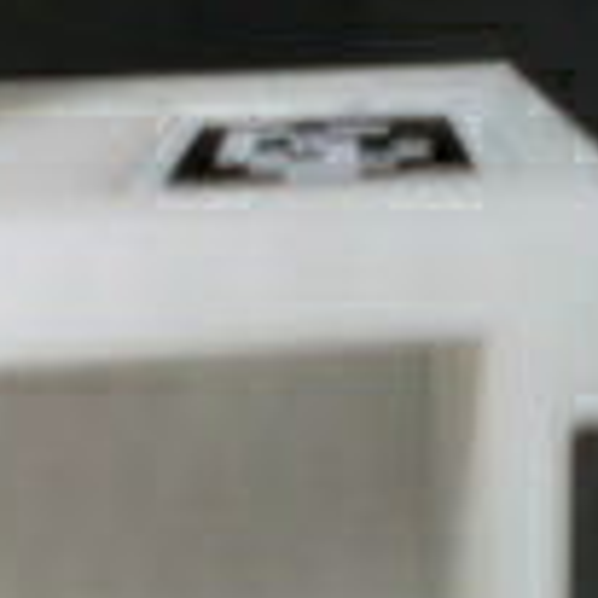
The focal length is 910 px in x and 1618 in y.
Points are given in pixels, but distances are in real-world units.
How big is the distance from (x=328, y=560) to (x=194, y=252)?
0.05 m

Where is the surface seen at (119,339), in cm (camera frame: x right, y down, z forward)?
(-1.1, 0.1, 5.7)

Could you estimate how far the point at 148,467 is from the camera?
99 millimetres

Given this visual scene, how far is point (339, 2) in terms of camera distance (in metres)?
0.14

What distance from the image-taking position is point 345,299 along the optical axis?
5.7 cm

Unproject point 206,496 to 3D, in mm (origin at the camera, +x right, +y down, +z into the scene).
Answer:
(-10, 12, 100)

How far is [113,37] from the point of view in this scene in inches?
5.45

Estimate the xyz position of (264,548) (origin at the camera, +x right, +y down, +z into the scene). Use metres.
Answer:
(-0.004, 0.015, 0.100)

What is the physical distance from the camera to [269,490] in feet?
0.33

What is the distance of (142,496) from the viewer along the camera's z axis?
0.328ft

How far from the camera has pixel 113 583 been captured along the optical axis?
102 millimetres

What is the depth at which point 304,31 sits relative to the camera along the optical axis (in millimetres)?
137

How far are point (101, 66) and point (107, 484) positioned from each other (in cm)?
5.0

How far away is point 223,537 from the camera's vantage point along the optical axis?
0.10 m
